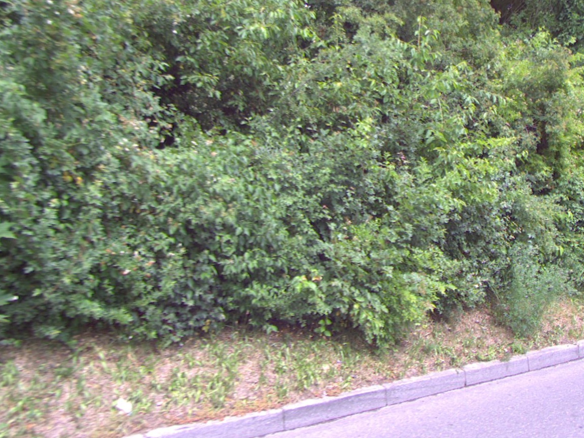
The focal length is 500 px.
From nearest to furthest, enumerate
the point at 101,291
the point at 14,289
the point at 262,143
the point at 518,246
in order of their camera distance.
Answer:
1. the point at 14,289
2. the point at 101,291
3. the point at 262,143
4. the point at 518,246

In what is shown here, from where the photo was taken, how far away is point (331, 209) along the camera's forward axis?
4830 millimetres

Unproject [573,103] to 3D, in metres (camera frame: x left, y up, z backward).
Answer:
(-3.89, 1.54, -6.85)

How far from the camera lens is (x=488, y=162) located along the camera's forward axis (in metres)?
5.65

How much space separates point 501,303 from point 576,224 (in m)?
2.29

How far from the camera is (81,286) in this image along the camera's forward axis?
364cm

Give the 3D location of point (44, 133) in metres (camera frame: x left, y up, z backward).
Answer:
(1.72, 0.57, -3.54)

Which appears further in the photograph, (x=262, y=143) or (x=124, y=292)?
(x=262, y=143)

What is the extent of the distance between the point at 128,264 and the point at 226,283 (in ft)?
2.76

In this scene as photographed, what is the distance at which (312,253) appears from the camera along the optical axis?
15.7 ft

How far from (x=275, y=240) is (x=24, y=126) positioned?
2.04 meters

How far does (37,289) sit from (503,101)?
5.89 metres

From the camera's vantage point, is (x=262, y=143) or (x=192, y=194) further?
(x=262, y=143)

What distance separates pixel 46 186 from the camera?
3.54 metres

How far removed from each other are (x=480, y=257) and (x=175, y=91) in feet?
12.9

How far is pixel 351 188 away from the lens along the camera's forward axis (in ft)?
16.0

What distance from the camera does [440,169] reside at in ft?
16.2

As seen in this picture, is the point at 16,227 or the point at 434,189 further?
the point at 434,189

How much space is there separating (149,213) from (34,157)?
0.87 m

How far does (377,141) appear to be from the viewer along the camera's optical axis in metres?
5.51

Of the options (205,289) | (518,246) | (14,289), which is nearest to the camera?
(14,289)

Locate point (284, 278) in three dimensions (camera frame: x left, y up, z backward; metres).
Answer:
(0.06, -0.51, -4.45)

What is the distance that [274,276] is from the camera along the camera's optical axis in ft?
14.4
